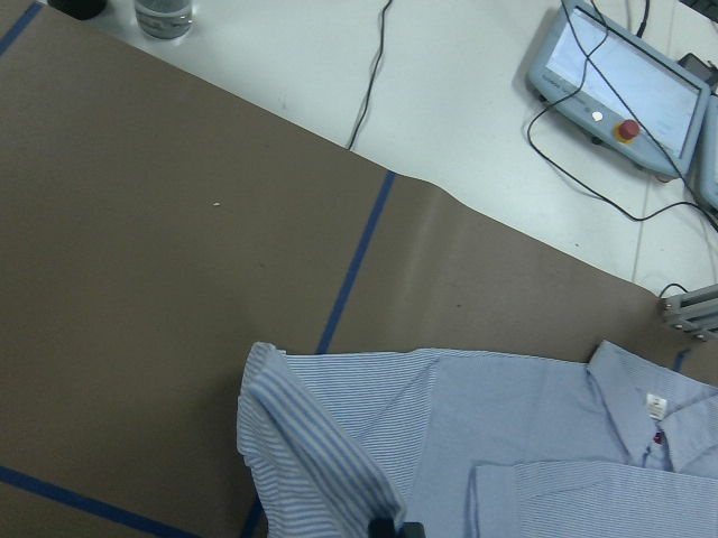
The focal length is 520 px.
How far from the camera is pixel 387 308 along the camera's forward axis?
1.729ft

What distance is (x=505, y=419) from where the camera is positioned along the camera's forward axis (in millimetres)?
524

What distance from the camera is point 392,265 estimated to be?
54.3 centimetres

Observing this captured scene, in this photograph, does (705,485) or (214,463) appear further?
(705,485)

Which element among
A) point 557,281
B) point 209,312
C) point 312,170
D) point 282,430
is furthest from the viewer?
point 557,281

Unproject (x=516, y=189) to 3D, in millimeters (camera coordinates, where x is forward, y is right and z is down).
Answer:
(749, 225, -118)

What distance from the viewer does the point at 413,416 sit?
1.625 ft

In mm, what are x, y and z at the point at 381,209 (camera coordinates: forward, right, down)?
(560, 24, -68)

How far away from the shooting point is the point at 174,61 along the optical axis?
658 mm

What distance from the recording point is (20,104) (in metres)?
0.487

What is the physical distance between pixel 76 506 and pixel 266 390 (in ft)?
0.883

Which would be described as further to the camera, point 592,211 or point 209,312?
point 592,211

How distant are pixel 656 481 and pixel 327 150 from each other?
0.495 meters

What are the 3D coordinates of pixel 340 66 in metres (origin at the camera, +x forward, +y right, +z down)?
(0.727, -0.027, -0.287)

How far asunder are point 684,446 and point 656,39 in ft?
2.416

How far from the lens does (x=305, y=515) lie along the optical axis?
215mm

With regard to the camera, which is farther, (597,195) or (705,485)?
(597,195)

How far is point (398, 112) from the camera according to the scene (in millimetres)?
732

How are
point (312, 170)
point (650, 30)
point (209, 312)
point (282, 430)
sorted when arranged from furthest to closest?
point (650, 30), point (312, 170), point (209, 312), point (282, 430)

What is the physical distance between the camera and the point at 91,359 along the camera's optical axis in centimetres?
43.8

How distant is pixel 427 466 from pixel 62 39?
1.803 ft

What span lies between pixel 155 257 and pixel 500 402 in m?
0.364

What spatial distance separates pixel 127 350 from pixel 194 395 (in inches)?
2.72
